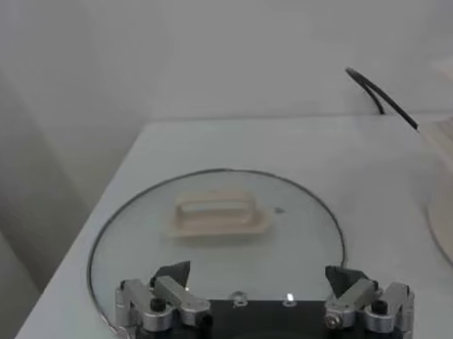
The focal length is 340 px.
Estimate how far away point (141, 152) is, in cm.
56.6
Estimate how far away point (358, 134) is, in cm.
57.4
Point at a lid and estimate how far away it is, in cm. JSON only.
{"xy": [265, 261], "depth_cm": 35.4}
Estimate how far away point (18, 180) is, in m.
0.734
